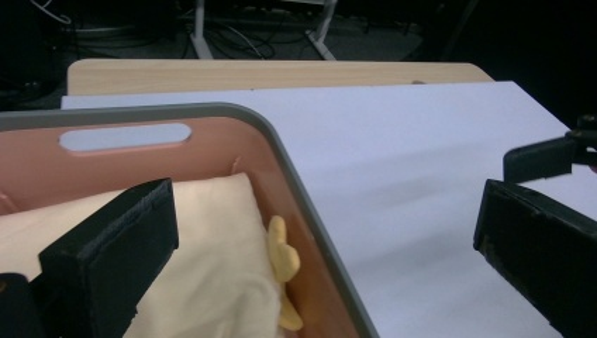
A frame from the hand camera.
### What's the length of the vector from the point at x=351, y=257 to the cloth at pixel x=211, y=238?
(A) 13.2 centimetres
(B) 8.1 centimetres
A

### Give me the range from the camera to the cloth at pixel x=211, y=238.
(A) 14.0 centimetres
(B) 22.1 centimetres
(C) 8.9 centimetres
B

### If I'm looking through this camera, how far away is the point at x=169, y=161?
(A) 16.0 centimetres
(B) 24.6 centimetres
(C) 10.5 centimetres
B

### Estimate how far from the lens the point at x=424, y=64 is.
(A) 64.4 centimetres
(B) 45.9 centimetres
A

